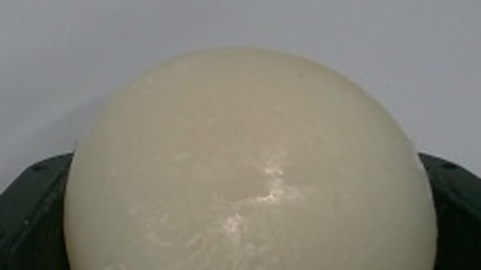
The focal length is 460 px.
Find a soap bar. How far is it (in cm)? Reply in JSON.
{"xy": [250, 224], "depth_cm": 6.7}
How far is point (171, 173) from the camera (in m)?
0.071
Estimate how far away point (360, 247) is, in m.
0.066
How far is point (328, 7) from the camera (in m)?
0.148
